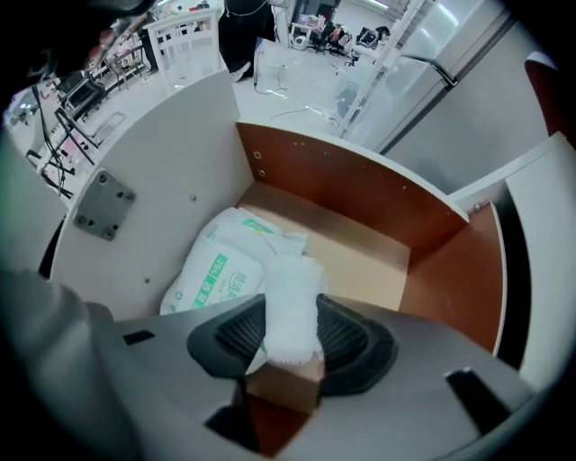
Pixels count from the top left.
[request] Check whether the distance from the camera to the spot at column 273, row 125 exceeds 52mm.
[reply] Yes.
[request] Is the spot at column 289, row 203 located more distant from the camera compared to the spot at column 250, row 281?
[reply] Yes.
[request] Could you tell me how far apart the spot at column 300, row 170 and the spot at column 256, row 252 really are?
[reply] It's about 104mm.
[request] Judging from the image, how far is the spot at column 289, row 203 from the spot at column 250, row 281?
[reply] Best guess: 119mm.
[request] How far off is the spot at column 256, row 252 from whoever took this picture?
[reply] Roughly 135mm.
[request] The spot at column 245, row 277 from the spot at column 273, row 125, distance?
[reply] Somewhere around 151mm.
